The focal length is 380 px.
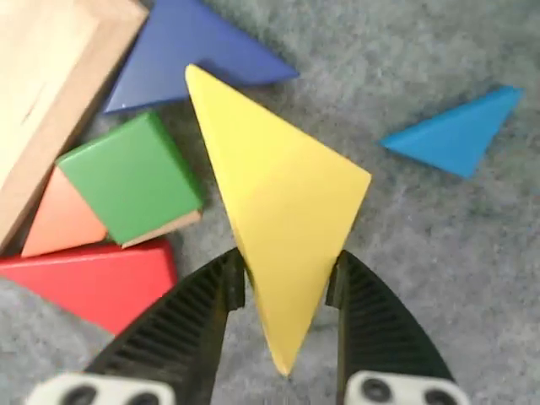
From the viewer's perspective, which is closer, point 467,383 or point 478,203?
point 478,203

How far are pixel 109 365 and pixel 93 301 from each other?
0.09 m

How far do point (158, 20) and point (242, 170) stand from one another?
55mm

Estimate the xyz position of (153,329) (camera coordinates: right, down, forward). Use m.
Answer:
(-0.026, 0.031, 0.090)

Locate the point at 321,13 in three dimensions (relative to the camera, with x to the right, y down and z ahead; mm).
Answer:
(19, -62, 129)

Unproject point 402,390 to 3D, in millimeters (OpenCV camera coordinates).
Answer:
(26, 37, 74)

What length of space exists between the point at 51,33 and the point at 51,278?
9.1cm

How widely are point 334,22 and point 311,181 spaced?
0.06 m

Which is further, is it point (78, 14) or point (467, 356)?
point (467, 356)

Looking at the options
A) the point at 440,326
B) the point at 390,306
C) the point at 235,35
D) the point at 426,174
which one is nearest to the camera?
the point at 390,306

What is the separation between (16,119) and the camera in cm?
13.7

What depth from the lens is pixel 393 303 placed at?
0.10 meters

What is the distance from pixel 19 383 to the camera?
0.610 feet

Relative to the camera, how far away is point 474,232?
0.16 metres

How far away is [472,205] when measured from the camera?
0.507 ft

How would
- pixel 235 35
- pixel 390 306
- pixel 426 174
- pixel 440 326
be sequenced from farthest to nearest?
pixel 440 326
pixel 426 174
pixel 235 35
pixel 390 306

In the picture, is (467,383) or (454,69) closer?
(454,69)

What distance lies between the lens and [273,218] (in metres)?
0.12

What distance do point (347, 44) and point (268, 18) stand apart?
0.093ft

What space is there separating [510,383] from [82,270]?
210 mm

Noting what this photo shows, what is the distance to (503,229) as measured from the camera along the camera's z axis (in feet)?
0.52

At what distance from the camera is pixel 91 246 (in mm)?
155

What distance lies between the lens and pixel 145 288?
15.6cm
